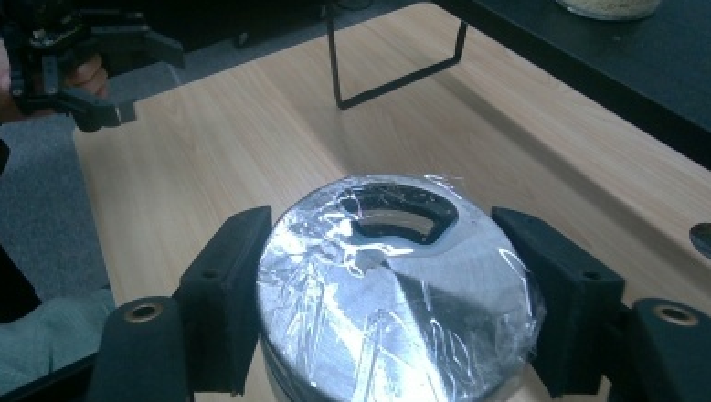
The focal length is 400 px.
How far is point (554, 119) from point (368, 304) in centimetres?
57.2

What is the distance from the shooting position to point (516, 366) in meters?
0.070

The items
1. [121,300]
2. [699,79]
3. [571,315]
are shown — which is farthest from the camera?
[121,300]

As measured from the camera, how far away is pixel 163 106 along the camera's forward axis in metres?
0.605

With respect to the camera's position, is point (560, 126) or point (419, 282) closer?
point (419, 282)

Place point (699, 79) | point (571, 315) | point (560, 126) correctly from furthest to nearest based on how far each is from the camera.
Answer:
point (560, 126) → point (699, 79) → point (571, 315)

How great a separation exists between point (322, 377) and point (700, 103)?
27.5 centimetres

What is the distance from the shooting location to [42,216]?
1.315 m

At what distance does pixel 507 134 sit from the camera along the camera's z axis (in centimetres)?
54.2

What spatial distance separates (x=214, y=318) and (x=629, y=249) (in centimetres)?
48.2

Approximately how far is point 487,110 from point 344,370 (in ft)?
1.852

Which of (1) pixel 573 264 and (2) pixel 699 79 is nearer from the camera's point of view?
(1) pixel 573 264

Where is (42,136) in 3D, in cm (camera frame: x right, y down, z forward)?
(-127.1, -26.4, 157.8)

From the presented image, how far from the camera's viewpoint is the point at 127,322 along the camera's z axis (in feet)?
0.199

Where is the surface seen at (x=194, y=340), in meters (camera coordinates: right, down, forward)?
(-0.029, 0.025, 0.070)

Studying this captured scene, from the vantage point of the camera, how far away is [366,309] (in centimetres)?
7.4

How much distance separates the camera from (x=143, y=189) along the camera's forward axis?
0.499 meters

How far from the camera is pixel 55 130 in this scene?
1597 mm

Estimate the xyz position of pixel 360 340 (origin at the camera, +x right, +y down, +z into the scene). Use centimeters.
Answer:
(0.1, 2.5, 7.0)

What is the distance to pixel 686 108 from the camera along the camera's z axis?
0.750ft

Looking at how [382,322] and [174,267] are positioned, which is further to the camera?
[174,267]

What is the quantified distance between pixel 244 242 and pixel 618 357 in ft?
0.236

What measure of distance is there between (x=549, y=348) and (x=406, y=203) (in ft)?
0.139
